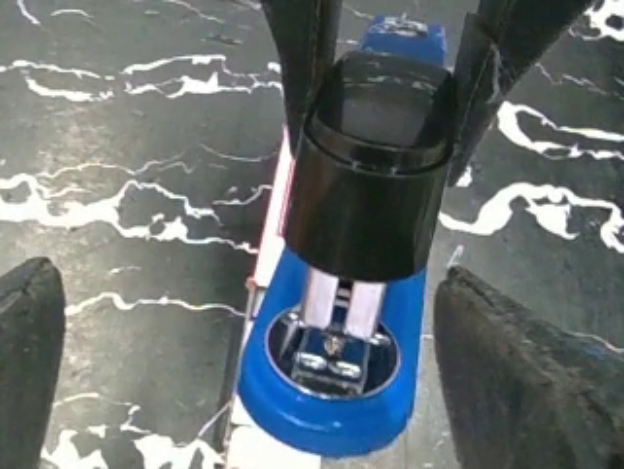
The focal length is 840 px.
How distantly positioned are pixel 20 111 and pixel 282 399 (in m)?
0.225

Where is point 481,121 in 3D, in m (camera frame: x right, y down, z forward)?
(0.034, -0.023, 0.171)

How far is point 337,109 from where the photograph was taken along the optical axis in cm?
14.6

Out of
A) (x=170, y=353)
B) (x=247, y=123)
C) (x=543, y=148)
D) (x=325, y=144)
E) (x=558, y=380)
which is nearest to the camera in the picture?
(x=558, y=380)

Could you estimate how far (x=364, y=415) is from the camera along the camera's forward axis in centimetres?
16.5

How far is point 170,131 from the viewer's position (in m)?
0.352

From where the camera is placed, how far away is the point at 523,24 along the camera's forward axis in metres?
0.146

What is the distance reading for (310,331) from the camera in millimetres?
162

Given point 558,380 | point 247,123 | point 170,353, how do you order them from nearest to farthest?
point 558,380 → point 170,353 → point 247,123

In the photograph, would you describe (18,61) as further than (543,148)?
No

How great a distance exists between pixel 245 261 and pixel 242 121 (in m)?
0.061

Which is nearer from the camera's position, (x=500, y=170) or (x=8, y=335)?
(x=8, y=335)

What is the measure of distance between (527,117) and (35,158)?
219 mm

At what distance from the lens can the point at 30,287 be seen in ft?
0.408

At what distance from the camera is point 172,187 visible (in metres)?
0.346

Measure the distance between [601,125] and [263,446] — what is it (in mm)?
214

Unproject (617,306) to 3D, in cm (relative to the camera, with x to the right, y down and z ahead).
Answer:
(13.1, 3.0, 37.4)

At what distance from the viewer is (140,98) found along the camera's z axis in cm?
35.3

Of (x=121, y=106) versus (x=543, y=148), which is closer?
(x=121, y=106)

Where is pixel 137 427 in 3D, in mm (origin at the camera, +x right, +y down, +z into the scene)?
(-67, 72, 320)

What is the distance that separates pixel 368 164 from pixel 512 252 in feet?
0.798

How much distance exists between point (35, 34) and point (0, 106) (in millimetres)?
36

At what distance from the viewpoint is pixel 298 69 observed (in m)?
0.167
